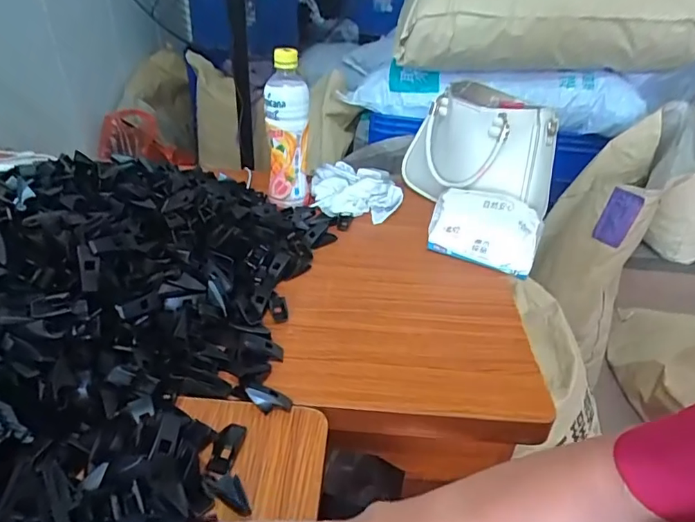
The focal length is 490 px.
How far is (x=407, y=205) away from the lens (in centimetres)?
74.5

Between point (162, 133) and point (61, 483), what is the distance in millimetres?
1700

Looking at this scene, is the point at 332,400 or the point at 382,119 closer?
the point at 332,400

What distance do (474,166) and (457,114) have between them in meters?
0.074

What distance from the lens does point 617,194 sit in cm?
76.2

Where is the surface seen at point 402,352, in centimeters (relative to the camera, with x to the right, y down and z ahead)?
(5.5, 9.1, 48.7)

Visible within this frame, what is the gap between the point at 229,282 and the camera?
52.5 cm

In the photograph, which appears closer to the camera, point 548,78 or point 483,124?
point 483,124

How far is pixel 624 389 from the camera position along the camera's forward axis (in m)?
1.171

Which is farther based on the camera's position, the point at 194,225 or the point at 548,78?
the point at 548,78

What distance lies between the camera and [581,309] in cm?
91.9

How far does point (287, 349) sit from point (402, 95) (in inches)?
29.95

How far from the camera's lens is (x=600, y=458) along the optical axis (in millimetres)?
336

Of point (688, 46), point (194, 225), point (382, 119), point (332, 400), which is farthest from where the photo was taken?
point (382, 119)

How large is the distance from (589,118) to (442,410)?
0.834 meters

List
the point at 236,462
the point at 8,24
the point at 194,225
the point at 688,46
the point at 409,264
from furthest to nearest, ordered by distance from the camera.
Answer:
the point at 8,24
the point at 688,46
the point at 409,264
the point at 194,225
the point at 236,462

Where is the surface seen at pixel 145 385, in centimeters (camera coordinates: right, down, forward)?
(-16.9, 10.4, 41.0)

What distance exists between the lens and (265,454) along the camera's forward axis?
0.385 m

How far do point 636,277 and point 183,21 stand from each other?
2.191 meters

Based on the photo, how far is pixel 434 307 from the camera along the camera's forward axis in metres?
0.555

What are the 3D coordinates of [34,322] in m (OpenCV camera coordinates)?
(-0.254, 0.050, 0.397)

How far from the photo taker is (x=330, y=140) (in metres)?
1.252

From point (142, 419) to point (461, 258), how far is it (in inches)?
16.19
